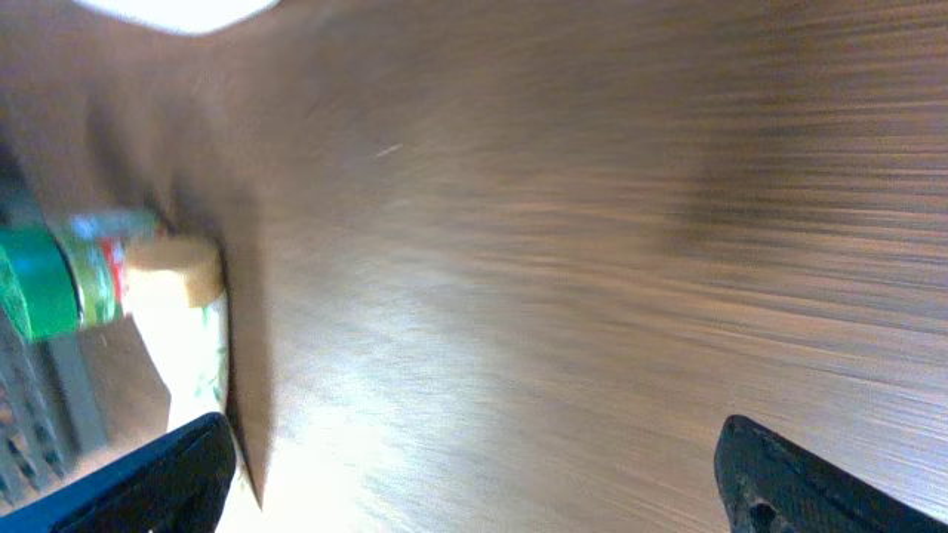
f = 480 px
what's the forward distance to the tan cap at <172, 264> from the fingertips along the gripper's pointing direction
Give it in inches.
approximately 6.5 in

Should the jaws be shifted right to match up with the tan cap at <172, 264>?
nope

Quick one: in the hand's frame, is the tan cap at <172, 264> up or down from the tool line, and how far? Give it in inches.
down: 1.4 in

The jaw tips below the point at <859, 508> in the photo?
nope

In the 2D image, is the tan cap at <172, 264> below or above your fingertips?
above

